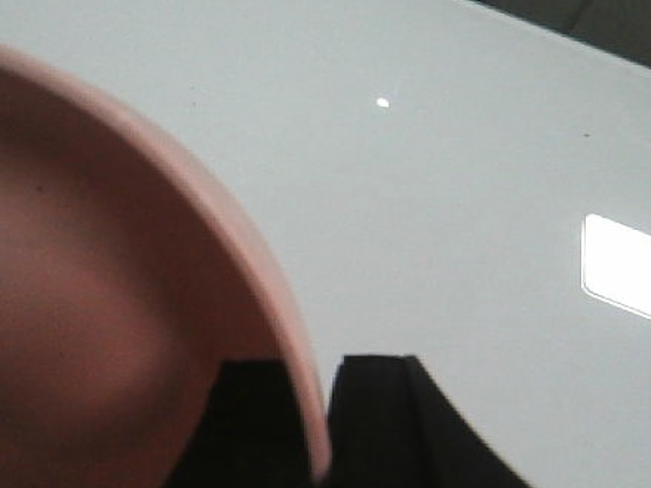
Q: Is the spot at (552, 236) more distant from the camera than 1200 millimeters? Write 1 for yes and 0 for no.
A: 0
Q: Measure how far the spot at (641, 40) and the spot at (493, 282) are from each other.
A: 492 millimeters.
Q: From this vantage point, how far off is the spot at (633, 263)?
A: 525 millimeters.
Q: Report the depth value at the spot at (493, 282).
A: 474 millimeters.
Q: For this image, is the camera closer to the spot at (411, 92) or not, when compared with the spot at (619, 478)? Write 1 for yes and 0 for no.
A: 0
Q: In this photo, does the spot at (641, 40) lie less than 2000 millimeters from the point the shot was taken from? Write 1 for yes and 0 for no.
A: 1
